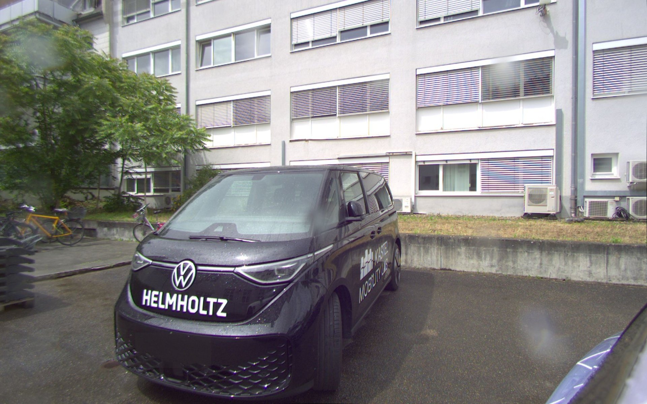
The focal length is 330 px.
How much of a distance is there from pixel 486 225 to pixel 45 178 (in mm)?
14738

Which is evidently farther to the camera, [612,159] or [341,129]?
[341,129]

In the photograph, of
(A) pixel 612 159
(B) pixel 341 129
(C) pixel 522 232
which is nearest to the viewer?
(C) pixel 522 232

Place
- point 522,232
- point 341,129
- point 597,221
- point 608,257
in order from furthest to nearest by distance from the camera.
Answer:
point 341,129
point 597,221
point 522,232
point 608,257

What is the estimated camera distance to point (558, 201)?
1020 centimetres

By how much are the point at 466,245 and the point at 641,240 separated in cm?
282

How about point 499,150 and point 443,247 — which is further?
point 499,150

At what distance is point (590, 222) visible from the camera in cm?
930

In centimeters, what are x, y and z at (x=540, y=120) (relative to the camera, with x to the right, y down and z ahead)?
(719, -243, 1087)

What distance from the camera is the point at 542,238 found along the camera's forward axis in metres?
6.44

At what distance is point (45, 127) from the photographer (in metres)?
12.6

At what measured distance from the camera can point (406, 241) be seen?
707 centimetres

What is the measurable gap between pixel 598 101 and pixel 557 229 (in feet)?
18.3

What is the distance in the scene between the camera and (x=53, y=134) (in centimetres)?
1213

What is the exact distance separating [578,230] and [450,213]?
4817 mm

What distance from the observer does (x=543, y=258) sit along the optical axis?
20.0ft

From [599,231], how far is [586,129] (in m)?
5.06

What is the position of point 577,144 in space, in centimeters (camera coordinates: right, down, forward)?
(794, -159, 1027)

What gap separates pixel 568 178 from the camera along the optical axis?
10.5 meters

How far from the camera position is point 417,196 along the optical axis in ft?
40.2

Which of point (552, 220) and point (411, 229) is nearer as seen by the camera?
point (411, 229)

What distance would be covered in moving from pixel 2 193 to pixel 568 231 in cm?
2002

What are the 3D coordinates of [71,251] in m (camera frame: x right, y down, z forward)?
(-6.28, 1.31, 8.50)
